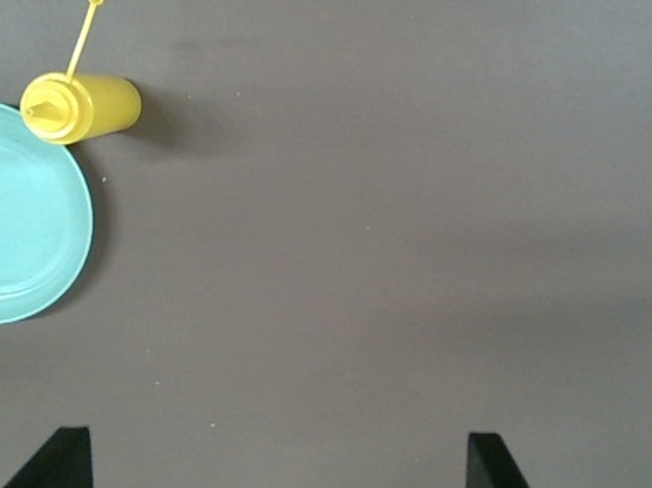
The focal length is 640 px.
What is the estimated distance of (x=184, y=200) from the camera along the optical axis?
57.6 centimetres

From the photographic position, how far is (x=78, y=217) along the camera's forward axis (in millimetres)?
564

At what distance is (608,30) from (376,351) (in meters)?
0.360

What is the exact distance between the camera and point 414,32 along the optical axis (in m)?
0.550

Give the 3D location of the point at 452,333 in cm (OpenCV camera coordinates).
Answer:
(12.1, 8.5, 61.5)

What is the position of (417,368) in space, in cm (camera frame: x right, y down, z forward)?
(8.8, 11.9, 62.2)

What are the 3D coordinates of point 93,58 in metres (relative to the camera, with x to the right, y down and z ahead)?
(-0.201, -0.160, 0.545)

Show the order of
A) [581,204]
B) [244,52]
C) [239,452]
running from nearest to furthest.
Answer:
[244,52] < [581,204] < [239,452]

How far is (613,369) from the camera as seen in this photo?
2.070 ft

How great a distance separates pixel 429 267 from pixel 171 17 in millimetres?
320

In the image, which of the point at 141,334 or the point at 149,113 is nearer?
the point at 149,113

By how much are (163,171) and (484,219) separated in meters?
0.295

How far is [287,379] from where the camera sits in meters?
0.620

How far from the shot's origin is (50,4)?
53.3 cm

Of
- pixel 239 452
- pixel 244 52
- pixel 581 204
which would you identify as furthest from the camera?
pixel 239 452

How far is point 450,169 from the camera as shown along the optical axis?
579mm

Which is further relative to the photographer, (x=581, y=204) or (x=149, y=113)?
(x=581, y=204)

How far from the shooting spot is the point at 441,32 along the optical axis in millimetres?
551

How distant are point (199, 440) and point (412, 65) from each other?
1.339 feet

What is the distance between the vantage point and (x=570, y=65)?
56.3 centimetres

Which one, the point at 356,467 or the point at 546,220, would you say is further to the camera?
the point at 356,467

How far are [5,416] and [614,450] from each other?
1.965 ft

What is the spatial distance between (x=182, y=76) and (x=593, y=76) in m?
0.365
